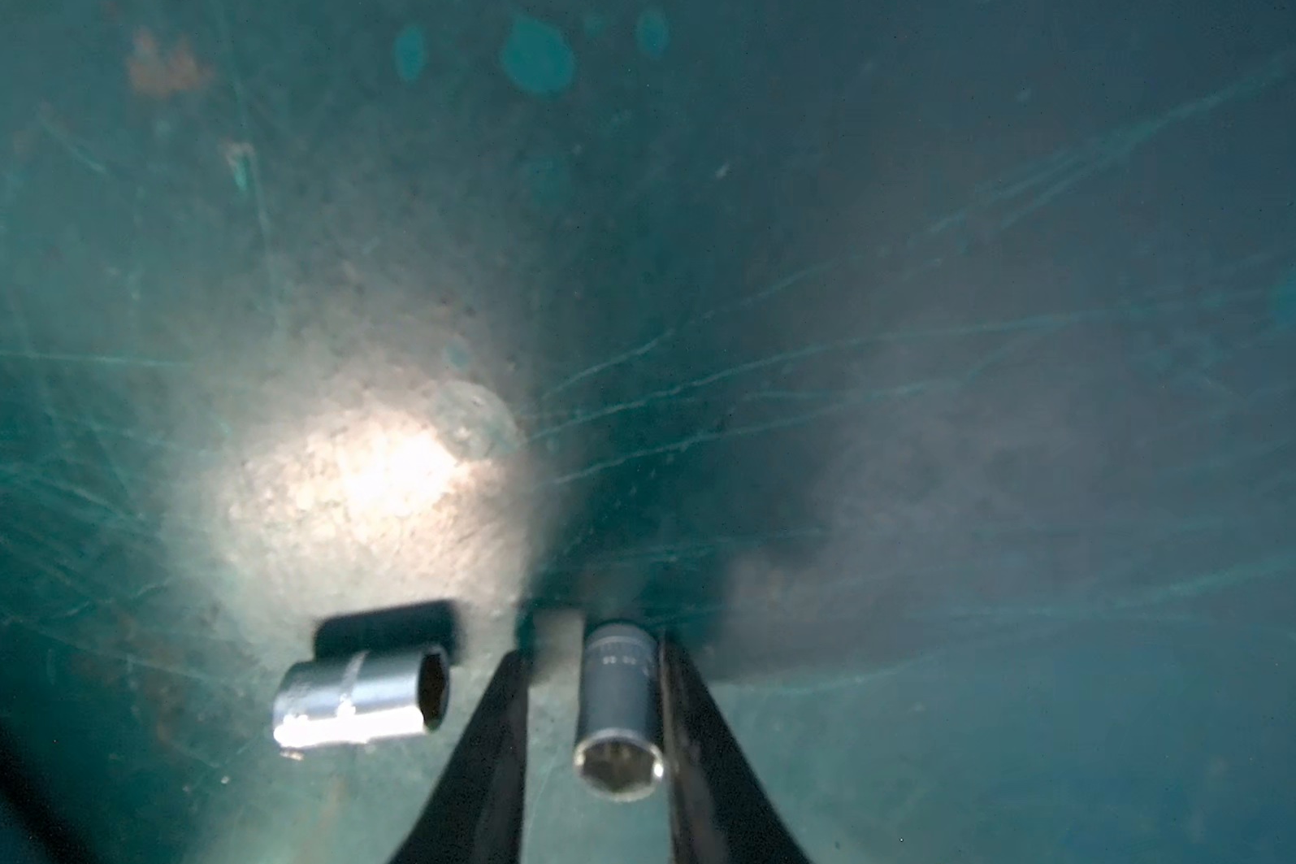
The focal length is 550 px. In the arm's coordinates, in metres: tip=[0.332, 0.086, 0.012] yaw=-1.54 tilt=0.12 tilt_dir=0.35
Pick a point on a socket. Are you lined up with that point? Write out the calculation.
Socket: at (619, 706)
Where the gripper would land: (610, 709)
Gap right in the image ~ 0.001 m
Gap up in the image ~ 0.014 m
Image right, in the arm's axes = (cos(yaw), sin(yaw)) = (cos(-1.54), sin(-1.54)) = (0.031, -1.000)
Image up, in the arm's axes = (-sin(yaw), cos(yaw)) = (1.000, 0.031)
Move = gap right * image right + gap up * image up = 0.001 * (0.031, -1.000) + 0.014 * (1.000, 0.031) = (0.014, -0.001) m
Goal = tip + move = (0.332, 0.086) + (0.014, -0.001) = (0.346, 0.085) m
Distance to move = sqrt(0.014**2 + (-0.001)**2) = 0.014 m
Lined up (within 0.02 m)? 0.014 < 0.02, so yes
